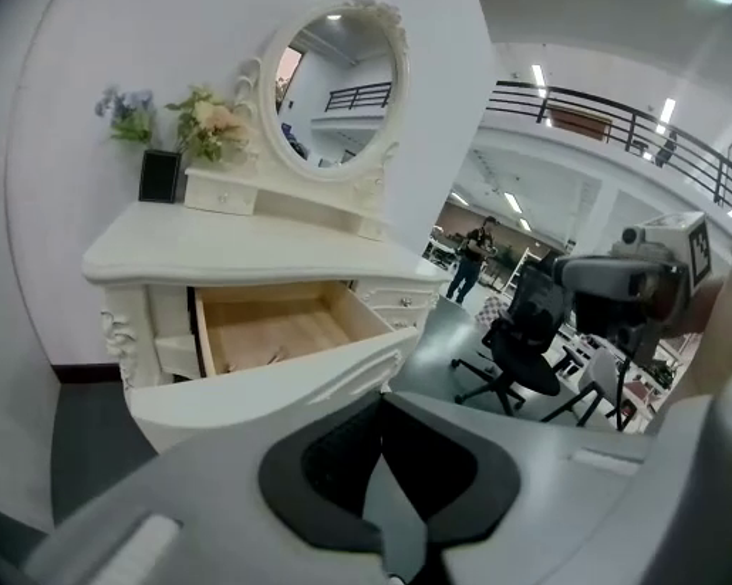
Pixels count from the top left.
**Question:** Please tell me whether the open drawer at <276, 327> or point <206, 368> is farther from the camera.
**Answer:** The open drawer at <276, 327>.

